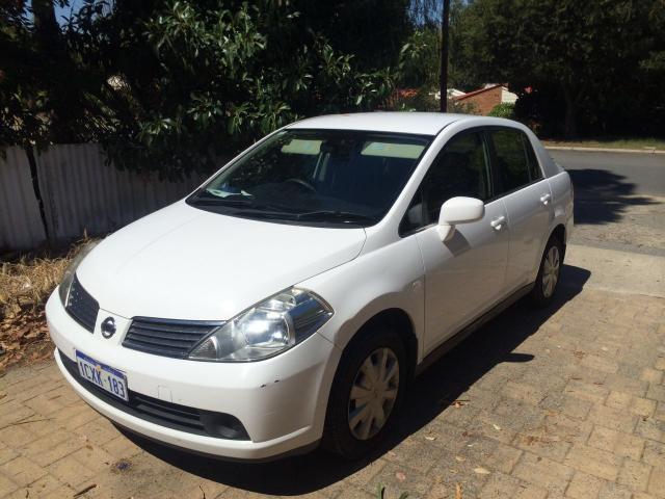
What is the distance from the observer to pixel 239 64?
608 cm

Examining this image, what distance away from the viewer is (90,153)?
6863mm

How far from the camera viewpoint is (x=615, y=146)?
22.2 m

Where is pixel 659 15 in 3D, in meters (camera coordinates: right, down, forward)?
(10.84, -7.77, 19.89)

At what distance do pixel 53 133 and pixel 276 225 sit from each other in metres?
4.61

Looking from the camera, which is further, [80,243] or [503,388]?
[80,243]

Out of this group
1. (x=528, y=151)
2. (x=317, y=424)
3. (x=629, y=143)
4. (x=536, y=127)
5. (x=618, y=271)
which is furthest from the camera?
(x=536, y=127)

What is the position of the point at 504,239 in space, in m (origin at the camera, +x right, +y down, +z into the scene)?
(1.17, -0.07, 4.09)

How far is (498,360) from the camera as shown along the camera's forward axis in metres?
4.28

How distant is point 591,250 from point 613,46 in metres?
16.2

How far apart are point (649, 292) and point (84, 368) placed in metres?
5.10

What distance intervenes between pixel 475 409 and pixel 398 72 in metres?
4.04

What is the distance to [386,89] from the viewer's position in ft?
21.1

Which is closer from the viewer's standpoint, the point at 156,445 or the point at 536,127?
the point at 156,445

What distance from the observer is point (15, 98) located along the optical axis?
592 centimetres

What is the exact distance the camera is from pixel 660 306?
212 inches

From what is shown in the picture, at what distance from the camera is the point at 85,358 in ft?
9.17

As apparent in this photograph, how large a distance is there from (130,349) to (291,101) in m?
4.24

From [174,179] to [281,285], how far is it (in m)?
4.71

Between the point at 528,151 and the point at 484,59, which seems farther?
the point at 484,59

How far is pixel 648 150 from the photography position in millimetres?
20750

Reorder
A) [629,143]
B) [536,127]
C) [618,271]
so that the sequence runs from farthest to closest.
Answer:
[536,127] → [629,143] → [618,271]

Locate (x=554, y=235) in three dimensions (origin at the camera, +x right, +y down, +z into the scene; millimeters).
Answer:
(1898, -120, 5133)
